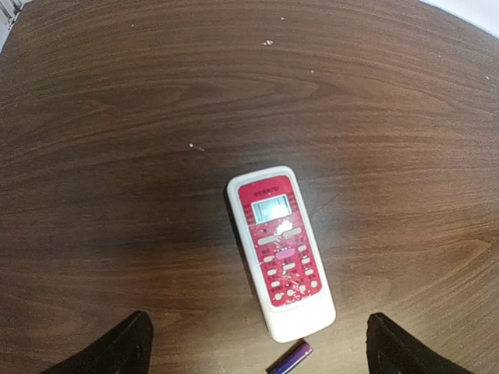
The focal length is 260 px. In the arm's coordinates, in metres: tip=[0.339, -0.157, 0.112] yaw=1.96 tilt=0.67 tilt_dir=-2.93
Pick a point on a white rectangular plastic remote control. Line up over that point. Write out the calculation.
White rectangular plastic remote control: pixel (274, 229)
Going straight down, the gripper lands at: (240, 293)
Offset right in the image ≈ 0.024 m
Offset up in the image ≈ 0.050 m
Image right, in the arm's axes = (cos(yaw), sin(yaw)) = (cos(1.96), sin(1.96)) = (-0.379, 0.925)
Image up, in the arm's axes = (-sin(yaw), cos(yaw)) = (-0.925, -0.379)
Move = offset right × image right + offset up × image up = 0.024 × (-0.379, 0.925) + 0.050 × (-0.925, -0.379) = (-0.055, 0.003) m
Target = tip + move = (0.339, -0.157) + (-0.055, 0.003) = (0.284, -0.154) m
Distance to move = √((-0.055)² + 0.003²) = 0.055 m
Lined up already (within 0.02 m)? 0.055 ≥ 0.02, so no
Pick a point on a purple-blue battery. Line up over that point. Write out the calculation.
Purple-blue battery: pixel (304, 350)
Going straight down, the gripper lands at: (240, 293)
Offset right in the image ≈ 0.053 m
Offset up in the image ≈ -0.050 m
Image right, in the arm's axes = (cos(yaw), sin(yaw)) = (cos(1.96), sin(1.96)) = (-0.379, 0.925)
Image up, in the arm's axes = (-sin(yaw), cos(yaw)) = (-0.925, -0.379)
Move = offset right × image right + offset up × image up = 0.053 × (-0.379, 0.925) + (-0.050) × (-0.925, -0.379) = (0.026, 0.068) m
Target = tip + move = (0.339, -0.157) + (0.026, 0.068) = (0.365, -0.089) m
Distance to move = √(0.026² + 0.068²) = 0.073 m
Lined up already (within 0.02 m)? 0.073 ≥ 0.02, so no
